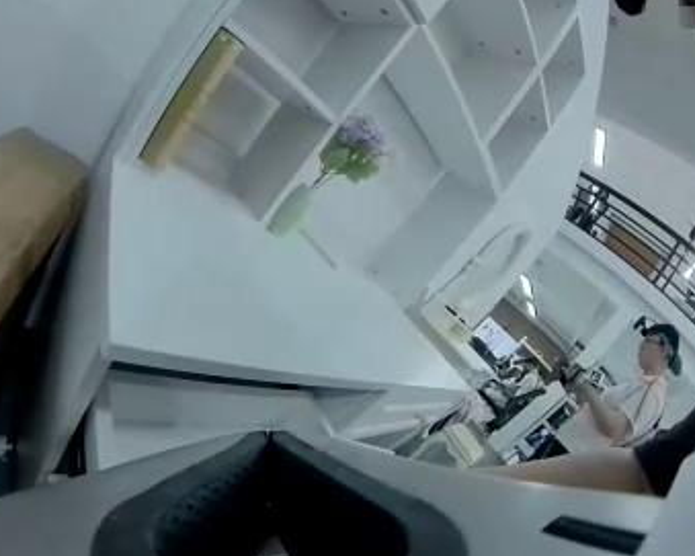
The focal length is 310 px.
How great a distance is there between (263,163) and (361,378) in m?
0.513

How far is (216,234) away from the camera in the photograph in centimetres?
40.2

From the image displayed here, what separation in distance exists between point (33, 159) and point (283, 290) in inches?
19.24

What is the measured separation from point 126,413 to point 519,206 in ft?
6.958

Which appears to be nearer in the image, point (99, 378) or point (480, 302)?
point (99, 378)

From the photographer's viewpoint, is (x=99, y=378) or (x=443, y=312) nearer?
(x=99, y=378)

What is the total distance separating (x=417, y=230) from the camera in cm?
124.2

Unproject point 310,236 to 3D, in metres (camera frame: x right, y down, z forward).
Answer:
(-0.120, -0.138, 1.028)

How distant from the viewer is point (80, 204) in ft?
1.357

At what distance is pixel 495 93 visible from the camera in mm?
857

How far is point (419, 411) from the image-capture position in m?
0.709

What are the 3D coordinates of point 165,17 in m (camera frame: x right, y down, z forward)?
(-0.329, -0.534, 0.439)

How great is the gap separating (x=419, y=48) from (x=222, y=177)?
0.551 m

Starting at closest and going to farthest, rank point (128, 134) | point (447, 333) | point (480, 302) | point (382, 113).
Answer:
point (128, 134), point (382, 113), point (447, 333), point (480, 302)

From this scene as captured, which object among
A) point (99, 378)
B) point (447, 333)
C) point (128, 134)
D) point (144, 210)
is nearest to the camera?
point (99, 378)

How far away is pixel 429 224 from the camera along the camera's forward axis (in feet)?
4.007

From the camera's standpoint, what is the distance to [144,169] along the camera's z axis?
393 mm

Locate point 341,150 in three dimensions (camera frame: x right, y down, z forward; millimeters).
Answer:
(-5, -246, 584)

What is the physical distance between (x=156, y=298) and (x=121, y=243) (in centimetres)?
7.0

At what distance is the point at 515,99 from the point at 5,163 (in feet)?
3.923

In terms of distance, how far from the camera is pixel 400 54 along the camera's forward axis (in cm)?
67.0

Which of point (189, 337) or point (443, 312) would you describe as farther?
point (443, 312)

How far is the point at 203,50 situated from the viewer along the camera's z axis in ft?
1.156
